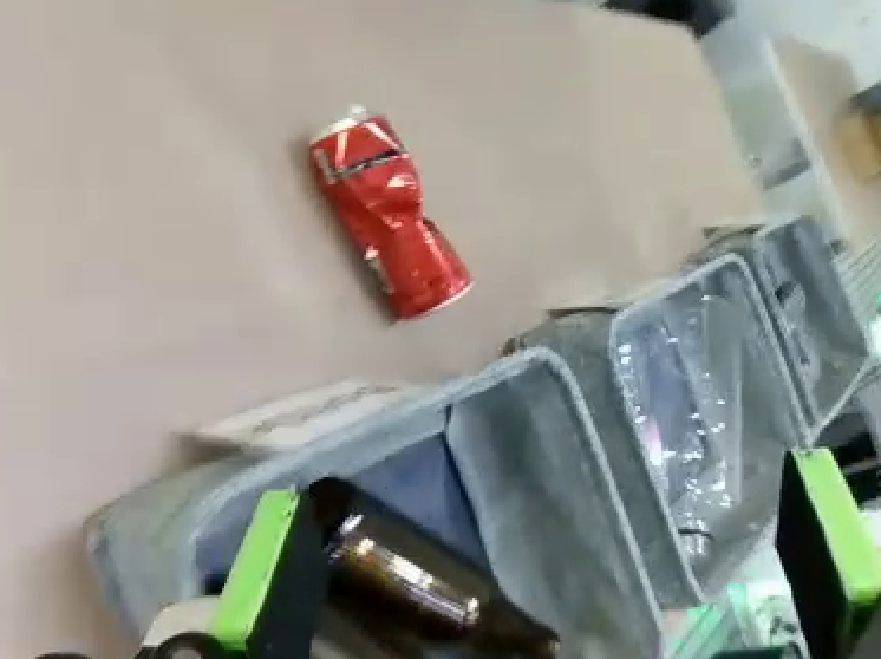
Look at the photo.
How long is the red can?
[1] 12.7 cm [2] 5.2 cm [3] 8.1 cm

1

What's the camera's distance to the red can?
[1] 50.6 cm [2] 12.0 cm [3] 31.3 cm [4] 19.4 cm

1

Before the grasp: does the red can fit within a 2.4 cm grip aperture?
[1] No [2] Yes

1

